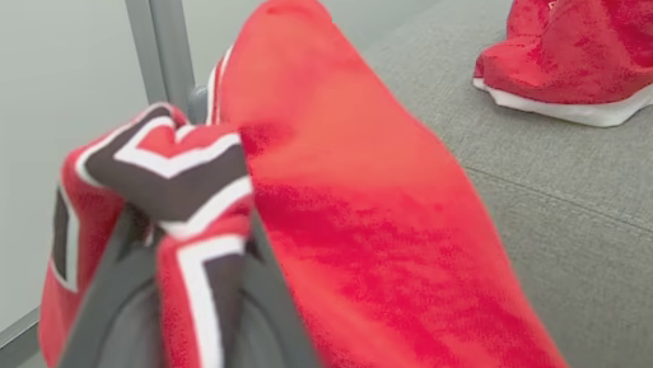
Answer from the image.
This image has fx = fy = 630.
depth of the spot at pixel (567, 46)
42.5 cm
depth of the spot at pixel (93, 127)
64.4 cm
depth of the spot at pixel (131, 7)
63.7 cm
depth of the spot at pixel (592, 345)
41.0 cm
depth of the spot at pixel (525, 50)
45.7 cm
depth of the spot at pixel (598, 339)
40.8 cm
